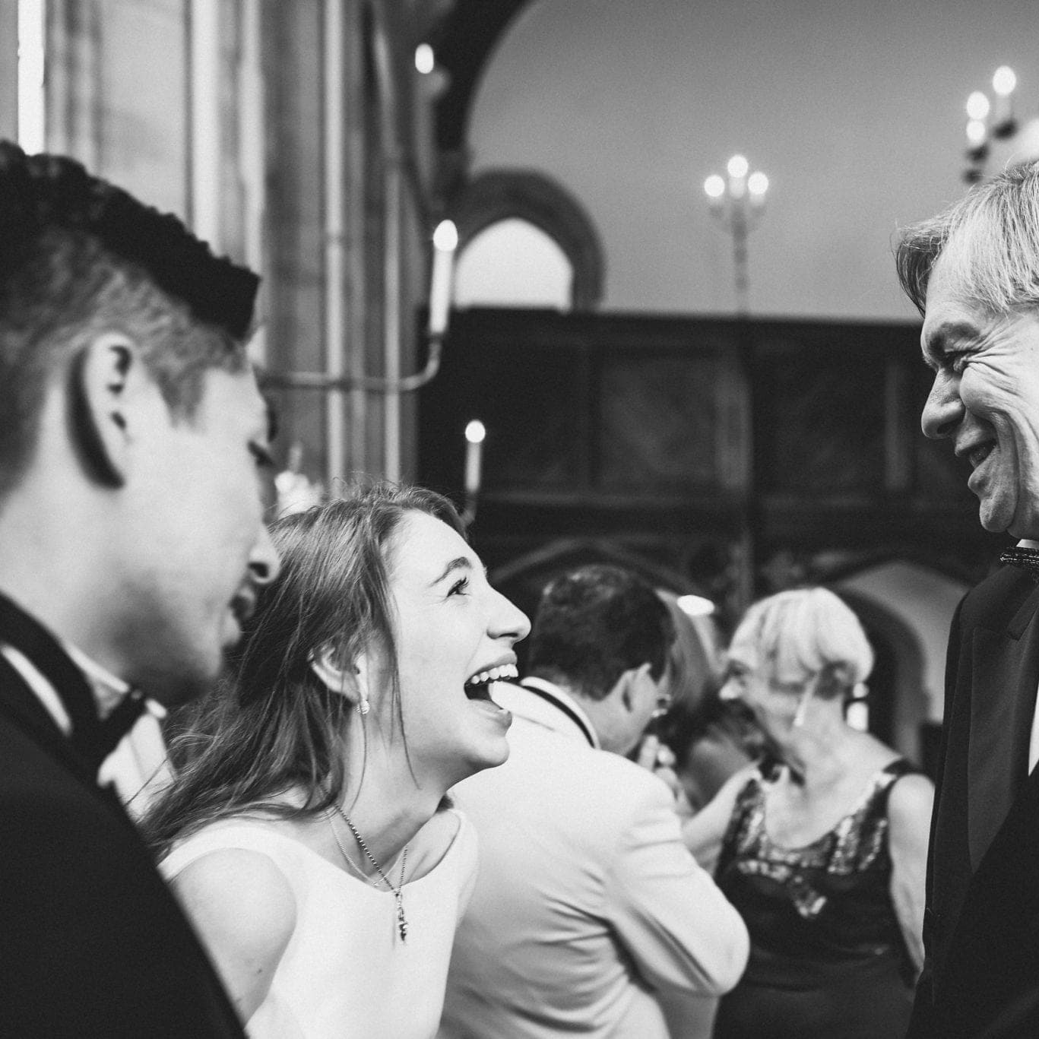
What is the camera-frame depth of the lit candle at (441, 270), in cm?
498.0
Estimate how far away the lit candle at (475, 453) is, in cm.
735.7
